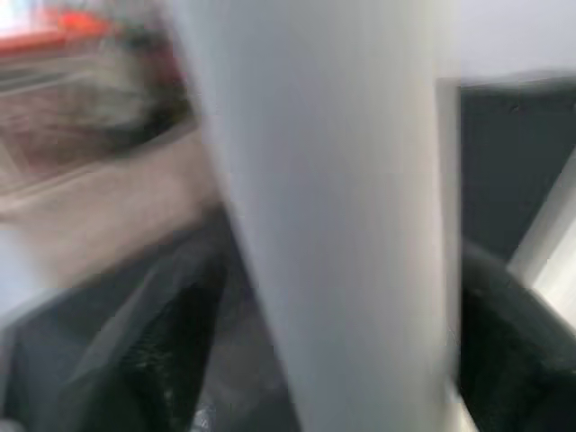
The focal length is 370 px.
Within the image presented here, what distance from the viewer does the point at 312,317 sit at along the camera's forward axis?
0.197 feet

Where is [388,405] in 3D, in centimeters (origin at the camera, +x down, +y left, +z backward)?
(3.5, -1.8, -6.5)

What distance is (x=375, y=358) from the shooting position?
0.061 m

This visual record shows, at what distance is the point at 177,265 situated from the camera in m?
0.078

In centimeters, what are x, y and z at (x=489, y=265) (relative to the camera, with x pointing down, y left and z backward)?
(1.1, -4.0, -7.2)

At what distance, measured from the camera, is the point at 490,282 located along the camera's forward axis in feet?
0.227

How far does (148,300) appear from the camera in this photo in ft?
0.216

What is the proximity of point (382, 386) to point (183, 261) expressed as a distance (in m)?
0.047

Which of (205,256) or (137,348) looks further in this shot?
(205,256)

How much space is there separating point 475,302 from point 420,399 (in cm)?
2.0

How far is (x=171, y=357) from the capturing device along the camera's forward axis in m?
0.064

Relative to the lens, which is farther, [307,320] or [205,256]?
[205,256]

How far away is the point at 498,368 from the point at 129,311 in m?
0.066

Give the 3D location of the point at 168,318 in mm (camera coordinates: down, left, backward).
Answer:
(19, 21, -64)

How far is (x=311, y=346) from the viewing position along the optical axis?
2.47 inches

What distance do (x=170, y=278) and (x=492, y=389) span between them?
0.064 metres

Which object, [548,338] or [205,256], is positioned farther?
[205,256]

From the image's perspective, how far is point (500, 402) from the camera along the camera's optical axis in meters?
0.065

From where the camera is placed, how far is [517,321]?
0.061 m

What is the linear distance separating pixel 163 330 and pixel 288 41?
50mm
